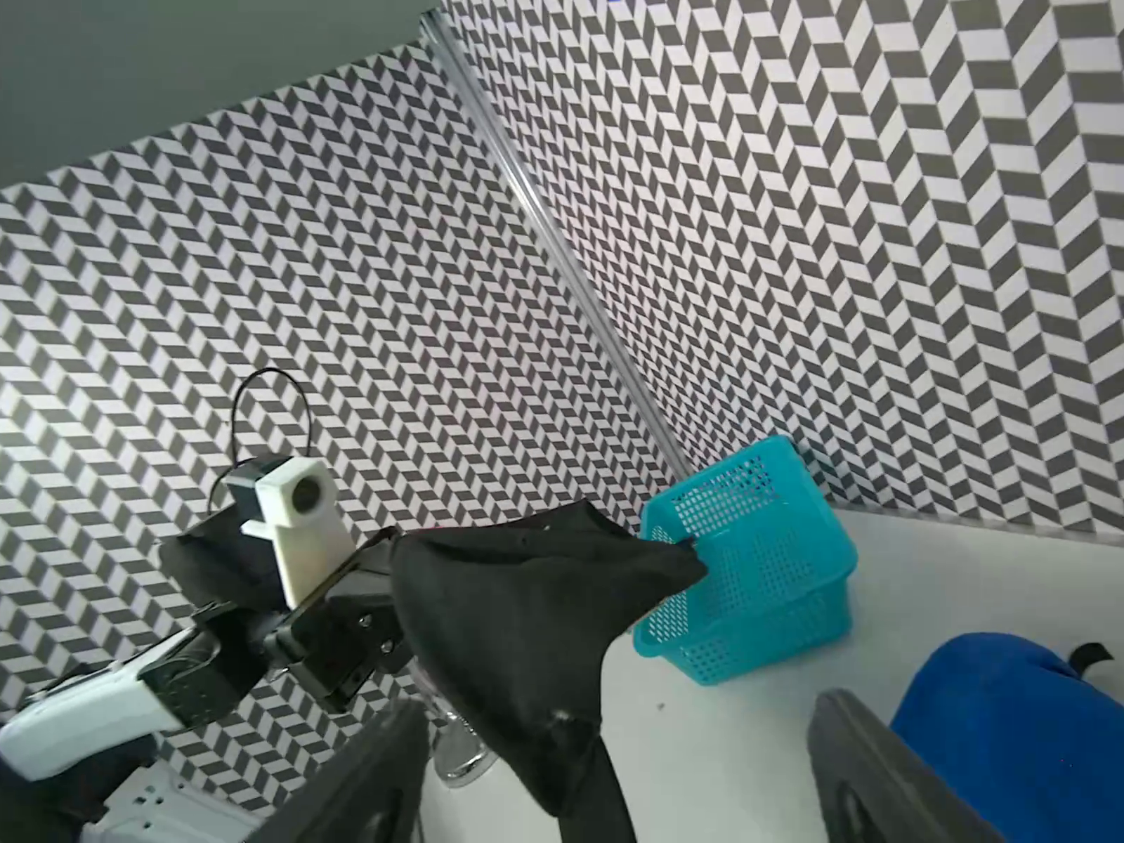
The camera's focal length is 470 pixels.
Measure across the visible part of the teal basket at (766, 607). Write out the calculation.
Real size ≈ 29.2 cm
Edge pixels: (686, 480), (776, 660)
Size in the image = √((776 − 686)² + (660 − 480)²) = 201 px
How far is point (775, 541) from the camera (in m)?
0.672
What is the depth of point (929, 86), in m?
0.357
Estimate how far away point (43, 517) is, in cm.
59.9
